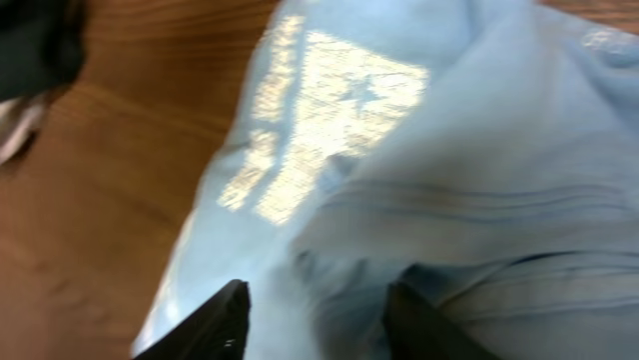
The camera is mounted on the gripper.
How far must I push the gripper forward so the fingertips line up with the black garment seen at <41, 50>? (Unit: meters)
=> 0.20 meters
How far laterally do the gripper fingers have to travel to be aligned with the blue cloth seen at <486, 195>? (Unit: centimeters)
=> right 6 centimeters
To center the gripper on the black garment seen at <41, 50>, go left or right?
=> left
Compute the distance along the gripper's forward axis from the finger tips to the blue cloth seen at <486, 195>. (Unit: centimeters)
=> 3 centimeters
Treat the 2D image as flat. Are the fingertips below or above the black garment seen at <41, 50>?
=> below
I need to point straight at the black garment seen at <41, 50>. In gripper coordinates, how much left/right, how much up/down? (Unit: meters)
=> left 0.22 meters / up 0.06 meters
